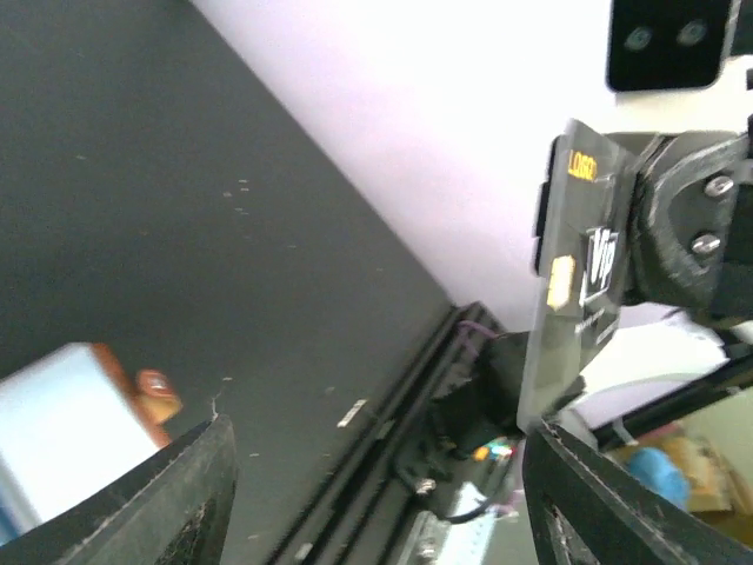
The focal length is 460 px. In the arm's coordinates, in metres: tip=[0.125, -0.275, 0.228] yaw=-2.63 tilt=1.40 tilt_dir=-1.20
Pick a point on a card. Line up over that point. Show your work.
Card: pixel (577, 294)
Going straight down, the gripper lands: below the image
Offset right in the image ≈ 0.023 m
Offset up in the image ≈ 0.028 m
Image right, in the arm's axes = (cos(yaw), sin(yaw)) = (cos(-2.63), sin(-2.63)) = (-0.872, -0.490)
Image up, in the arm's axes = (-sin(yaw), cos(yaw)) = (0.490, -0.872)
Move = offset right × image right + offset up × image up = 0.023 × (-0.872, -0.490) + 0.028 × (0.490, -0.872) = (-0.006, -0.036) m
Goal = tip + move = (0.125, -0.275) + (-0.006, -0.036) = (0.119, -0.311) m
Distance to move = √((-0.006)² + (-0.036)²) = 0.036 m
Already lined up (within 0.02 m)? 0.036 ≥ 0.02, so no
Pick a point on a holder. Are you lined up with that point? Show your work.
Holder: pixel (71, 424)
Going straight down, the gripper lands: below the image
Offset right in the image ≈ -0.046 m
Offset up in the image ≈ 0.084 m
Image right, in the arm's axes = (cos(yaw), sin(yaw)) = (cos(-2.63), sin(-2.63)) = (-0.872, -0.490)
Image up, in the arm's axes = (-sin(yaw), cos(yaw)) = (0.490, -0.872)
Move = offset right × image right + offset up × image up = -0.046 × (-0.872, -0.490) + 0.084 × (0.490, -0.872) = (0.081, -0.051) m
Goal = tip + move = (0.125, -0.275) + (0.081, -0.051) = (0.206, -0.326) m
Distance to move = √(0.081² + (-0.051)²) = 0.096 m
Lined up (within 0.02 m)? 0.096 ≥ 0.02, so no
